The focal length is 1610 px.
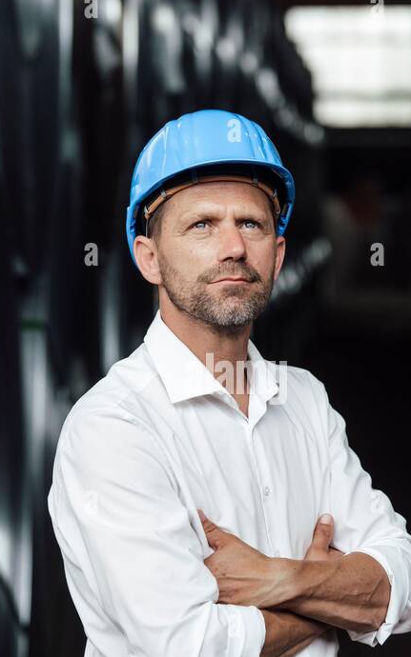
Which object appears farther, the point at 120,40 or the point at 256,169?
the point at 120,40

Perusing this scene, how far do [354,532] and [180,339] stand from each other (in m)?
0.37

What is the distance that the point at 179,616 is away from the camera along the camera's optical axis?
6.13 ft

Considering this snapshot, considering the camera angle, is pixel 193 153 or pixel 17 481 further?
pixel 17 481

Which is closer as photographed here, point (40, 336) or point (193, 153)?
point (193, 153)

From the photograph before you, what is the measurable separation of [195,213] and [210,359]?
7.8 inches

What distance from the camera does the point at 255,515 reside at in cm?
210

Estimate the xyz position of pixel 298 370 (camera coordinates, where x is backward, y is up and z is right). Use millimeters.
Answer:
(-2326, -61, 135)

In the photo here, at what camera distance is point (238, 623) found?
1900 mm

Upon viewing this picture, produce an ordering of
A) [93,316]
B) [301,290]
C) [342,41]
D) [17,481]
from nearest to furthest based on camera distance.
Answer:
[17,481], [93,316], [301,290], [342,41]

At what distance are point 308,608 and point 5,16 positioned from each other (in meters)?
1.96

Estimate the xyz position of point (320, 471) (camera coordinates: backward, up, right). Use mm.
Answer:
(-2243, -201, 162)

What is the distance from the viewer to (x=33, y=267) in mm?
4072

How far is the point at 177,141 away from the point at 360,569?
60 cm

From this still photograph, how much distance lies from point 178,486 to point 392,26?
28.5 m

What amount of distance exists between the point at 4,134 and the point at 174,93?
10.5 feet

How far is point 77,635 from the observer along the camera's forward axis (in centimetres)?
455

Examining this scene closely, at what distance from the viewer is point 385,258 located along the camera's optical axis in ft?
80.4

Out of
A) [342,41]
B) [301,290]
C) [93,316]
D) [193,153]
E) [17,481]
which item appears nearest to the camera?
[193,153]

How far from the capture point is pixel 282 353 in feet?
37.4

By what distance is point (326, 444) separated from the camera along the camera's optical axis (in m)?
2.26

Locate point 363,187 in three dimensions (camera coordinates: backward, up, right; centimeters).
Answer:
(-1822, 159, 179)

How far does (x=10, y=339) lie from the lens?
3741 mm
